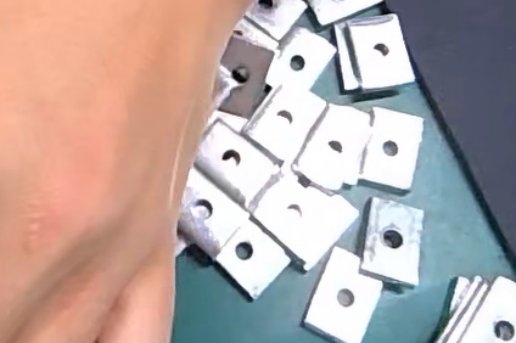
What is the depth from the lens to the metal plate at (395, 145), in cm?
25.0
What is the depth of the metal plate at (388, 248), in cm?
23.7
